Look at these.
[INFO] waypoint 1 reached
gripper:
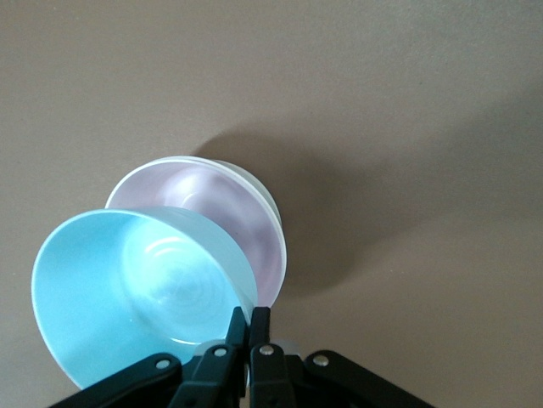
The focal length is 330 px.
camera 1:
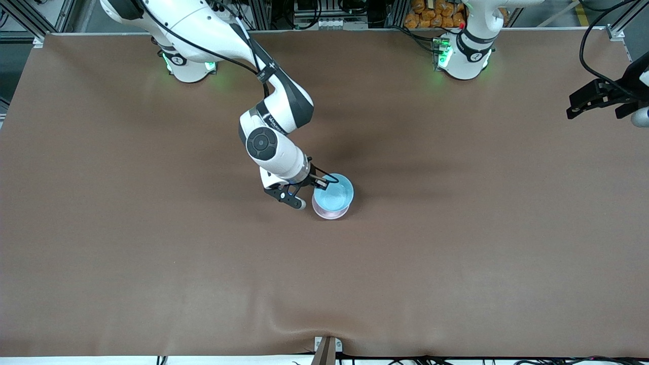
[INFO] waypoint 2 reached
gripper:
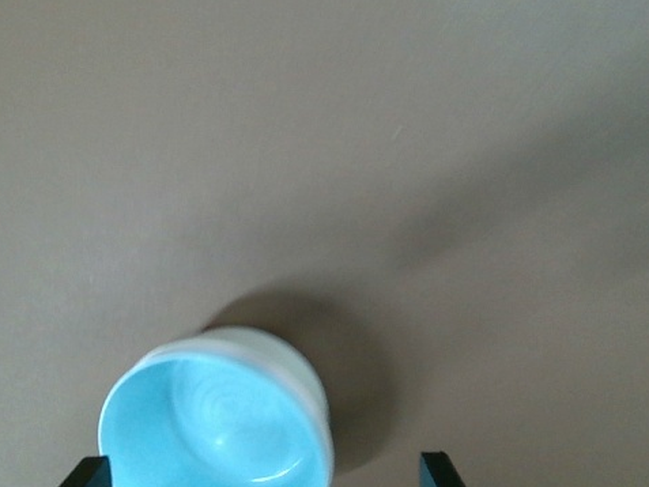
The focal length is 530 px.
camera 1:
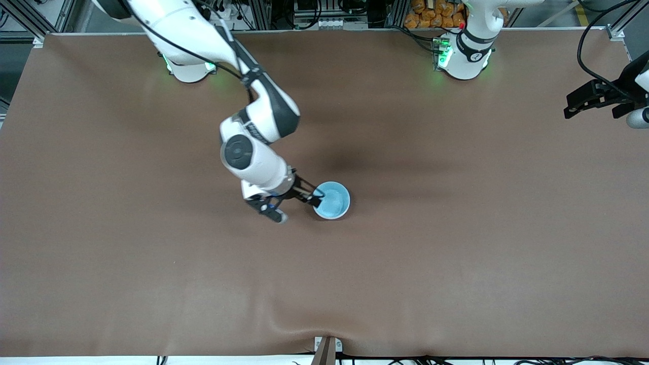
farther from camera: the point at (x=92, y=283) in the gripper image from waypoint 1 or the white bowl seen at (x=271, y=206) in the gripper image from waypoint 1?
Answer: The white bowl seen at (x=271, y=206) in the gripper image from waypoint 1
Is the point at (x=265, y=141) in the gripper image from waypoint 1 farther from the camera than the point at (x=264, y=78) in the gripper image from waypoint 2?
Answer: No
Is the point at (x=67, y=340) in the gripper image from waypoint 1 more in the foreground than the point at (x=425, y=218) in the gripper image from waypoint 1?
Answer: Yes
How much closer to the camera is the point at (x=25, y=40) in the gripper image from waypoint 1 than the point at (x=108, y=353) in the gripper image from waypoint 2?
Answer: 8.1 centimeters
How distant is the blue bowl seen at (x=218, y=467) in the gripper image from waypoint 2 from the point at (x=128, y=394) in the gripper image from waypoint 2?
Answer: 7.3 centimeters
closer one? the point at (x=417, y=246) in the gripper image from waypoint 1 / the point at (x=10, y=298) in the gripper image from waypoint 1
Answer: The point at (x=417, y=246) in the gripper image from waypoint 1
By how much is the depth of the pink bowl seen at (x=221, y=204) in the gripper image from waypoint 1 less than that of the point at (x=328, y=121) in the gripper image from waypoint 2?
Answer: 3.7 centimeters
